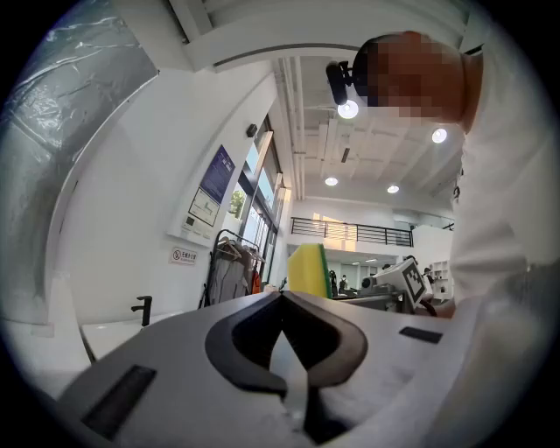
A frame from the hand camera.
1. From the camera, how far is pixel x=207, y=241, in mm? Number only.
1057
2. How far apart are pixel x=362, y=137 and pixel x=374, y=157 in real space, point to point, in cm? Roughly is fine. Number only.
98
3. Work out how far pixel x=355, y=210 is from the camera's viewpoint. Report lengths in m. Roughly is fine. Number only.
5.09
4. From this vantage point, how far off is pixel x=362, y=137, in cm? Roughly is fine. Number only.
359
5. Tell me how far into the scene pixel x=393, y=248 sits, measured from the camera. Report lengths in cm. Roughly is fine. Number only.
414
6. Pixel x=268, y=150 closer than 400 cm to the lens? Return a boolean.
true
